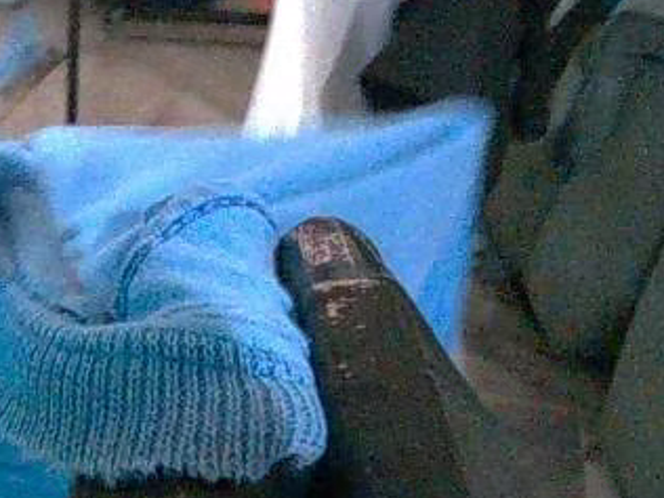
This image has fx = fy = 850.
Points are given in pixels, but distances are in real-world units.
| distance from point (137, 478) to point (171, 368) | 0.3in |
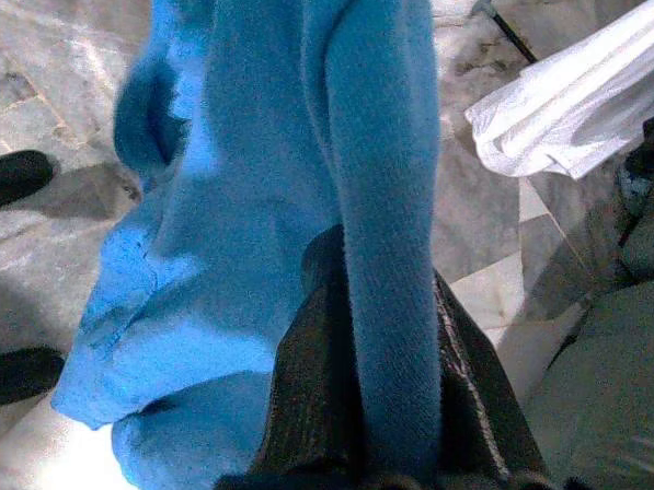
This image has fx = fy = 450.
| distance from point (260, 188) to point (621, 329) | 36.3in |
